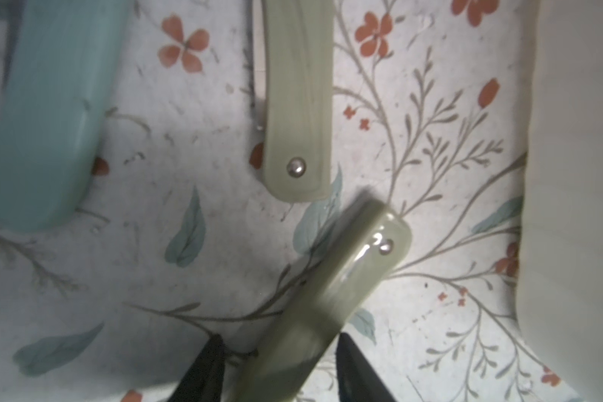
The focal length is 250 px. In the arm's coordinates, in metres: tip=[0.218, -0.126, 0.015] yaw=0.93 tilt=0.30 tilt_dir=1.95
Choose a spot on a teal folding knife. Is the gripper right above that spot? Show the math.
Teal folding knife: at (49, 105)
Going straight down, the gripper lands at: (278, 345)
Error right in the image ≈ -0.061 m
Error up in the image ≈ 0.080 m
Image right, in the arm's axes = (cos(yaw), sin(yaw)) = (cos(0.93), sin(0.93)) = (0.598, 0.802)
Image up, in the arm's axes = (-sin(yaw), cos(yaw)) = (-0.802, 0.598)
Move = error right × image right + error up × image up = -0.061 × (0.598, 0.802) + 0.080 × (-0.802, 0.598) = (-0.101, -0.001) m
Goal = tip + move = (0.218, -0.126) + (-0.101, -0.001) = (0.117, -0.127) m
Distance to move = √((-0.101)² + (-0.001)²) = 0.101 m
Lined up (within 0.02 m)? 0.101 ≥ 0.02, so no
